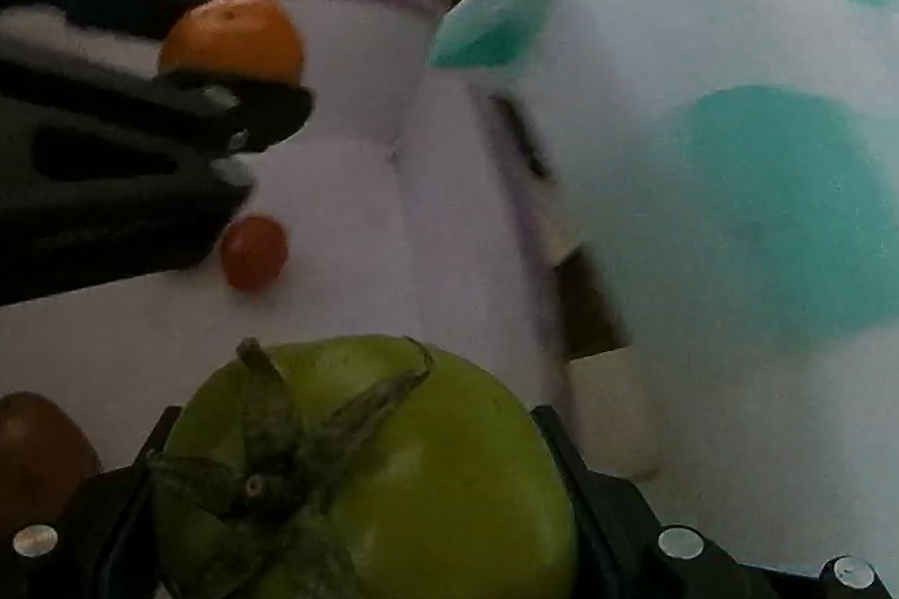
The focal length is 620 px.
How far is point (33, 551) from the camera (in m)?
0.069
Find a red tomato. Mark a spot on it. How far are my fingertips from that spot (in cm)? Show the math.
Where the fingertips would meet: pixel (368, 434), depth ≈ 12.9 cm
Red tomato: pixel (253, 252), depth ≈ 30.8 cm
Forward = object depth − fingertip depth = 30.8 − 12.9 = 17.9 cm
Right of the fingertips ≈ -5.6 cm
Down from the fingertips ≈ -4.2 cm
Distance = √(forward² + right² + down²) = √(17.9² + (-5.6)² + (-4.2)²) = 19.2 cm
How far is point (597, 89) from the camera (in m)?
0.138
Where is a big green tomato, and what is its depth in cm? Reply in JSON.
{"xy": [450, 512], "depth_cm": 7.4}
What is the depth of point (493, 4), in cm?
18.4
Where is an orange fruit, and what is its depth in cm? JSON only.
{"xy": [231, 37], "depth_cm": 15.6}
